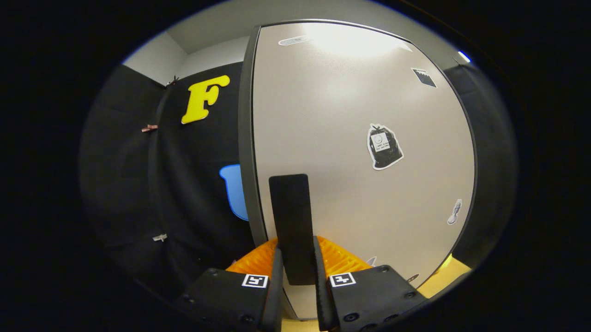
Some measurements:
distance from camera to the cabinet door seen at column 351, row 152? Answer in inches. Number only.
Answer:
5
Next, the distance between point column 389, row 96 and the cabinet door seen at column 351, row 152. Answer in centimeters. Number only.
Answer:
10
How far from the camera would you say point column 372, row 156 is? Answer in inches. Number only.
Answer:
5
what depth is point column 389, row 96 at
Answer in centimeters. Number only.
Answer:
12
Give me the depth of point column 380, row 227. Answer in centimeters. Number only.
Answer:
13
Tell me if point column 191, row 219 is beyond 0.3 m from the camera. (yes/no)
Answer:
Yes
